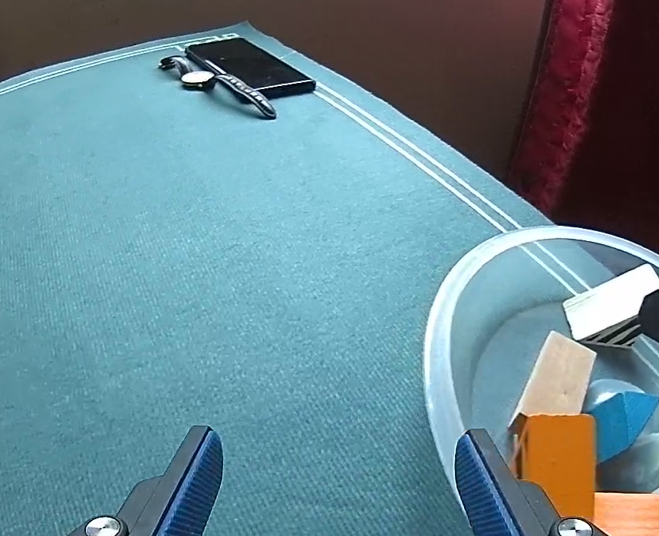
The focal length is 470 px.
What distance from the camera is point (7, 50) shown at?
67.2 cm

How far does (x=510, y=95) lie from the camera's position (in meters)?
0.732

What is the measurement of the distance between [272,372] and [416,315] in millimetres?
78

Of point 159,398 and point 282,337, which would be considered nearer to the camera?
point 159,398

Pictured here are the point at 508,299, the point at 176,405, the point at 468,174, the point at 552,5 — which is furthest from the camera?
the point at 552,5

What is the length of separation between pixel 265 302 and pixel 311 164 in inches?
5.22

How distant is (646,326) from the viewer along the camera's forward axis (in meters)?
0.147

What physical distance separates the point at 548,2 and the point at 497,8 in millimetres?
111

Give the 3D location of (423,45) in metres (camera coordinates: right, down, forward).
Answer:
(0.148, -0.361, 0.693)

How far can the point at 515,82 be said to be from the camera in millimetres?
717

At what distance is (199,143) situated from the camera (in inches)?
13.16

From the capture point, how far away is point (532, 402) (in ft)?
0.587

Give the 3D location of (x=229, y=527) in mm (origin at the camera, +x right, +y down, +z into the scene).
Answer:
(-36, 92, 147)

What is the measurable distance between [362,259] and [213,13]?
612mm

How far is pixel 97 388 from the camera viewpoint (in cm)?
18.2

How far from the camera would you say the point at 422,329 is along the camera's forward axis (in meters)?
0.224

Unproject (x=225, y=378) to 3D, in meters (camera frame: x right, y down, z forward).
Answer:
(-0.044, 0.047, 0.193)

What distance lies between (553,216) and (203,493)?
0.590 meters

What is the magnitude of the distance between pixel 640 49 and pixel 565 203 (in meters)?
0.229

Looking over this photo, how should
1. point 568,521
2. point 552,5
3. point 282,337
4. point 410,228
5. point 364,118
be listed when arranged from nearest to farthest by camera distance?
point 568,521
point 282,337
point 410,228
point 364,118
point 552,5

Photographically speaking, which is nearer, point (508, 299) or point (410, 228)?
point (508, 299)

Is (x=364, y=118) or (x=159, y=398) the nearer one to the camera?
(x=159, y=398)

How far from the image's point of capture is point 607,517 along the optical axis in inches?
5.26
